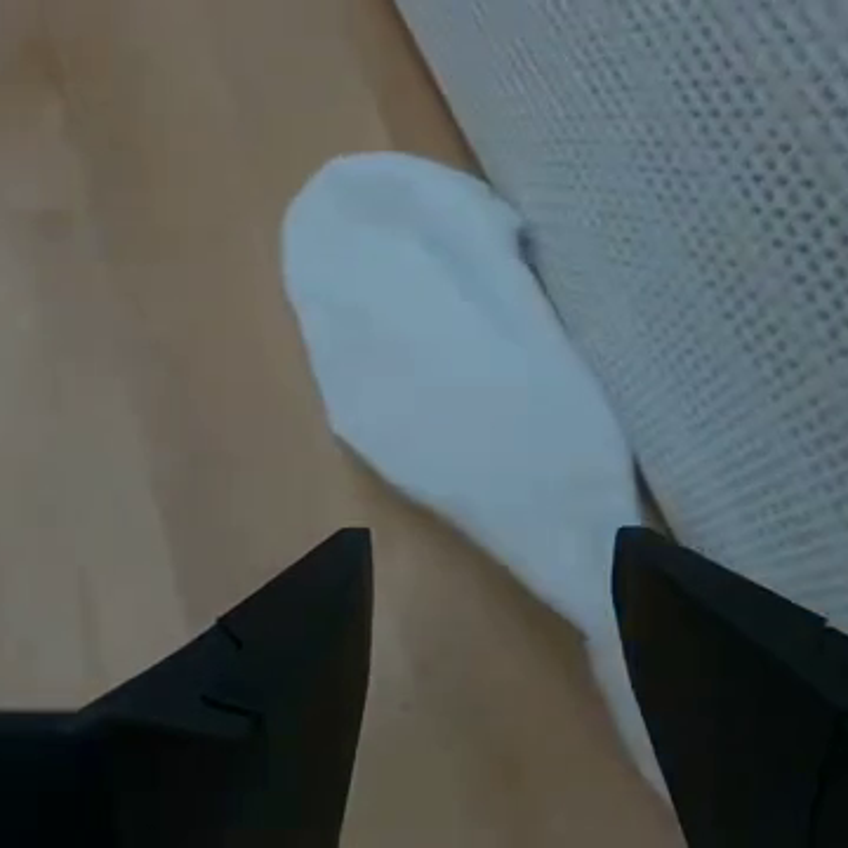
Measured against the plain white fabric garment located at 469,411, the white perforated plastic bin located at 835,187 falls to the right in the image.
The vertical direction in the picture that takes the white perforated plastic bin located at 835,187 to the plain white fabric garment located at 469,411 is down.
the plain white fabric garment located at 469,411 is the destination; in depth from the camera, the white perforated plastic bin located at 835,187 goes farther
